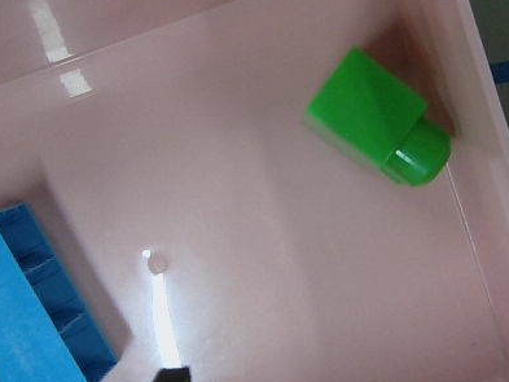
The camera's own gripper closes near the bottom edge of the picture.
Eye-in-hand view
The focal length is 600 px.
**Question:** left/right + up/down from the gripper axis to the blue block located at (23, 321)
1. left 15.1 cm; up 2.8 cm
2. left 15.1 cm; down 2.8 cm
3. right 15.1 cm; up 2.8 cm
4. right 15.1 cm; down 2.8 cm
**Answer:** 2.

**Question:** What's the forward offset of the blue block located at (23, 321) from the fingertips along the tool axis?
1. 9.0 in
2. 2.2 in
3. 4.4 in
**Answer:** 3.

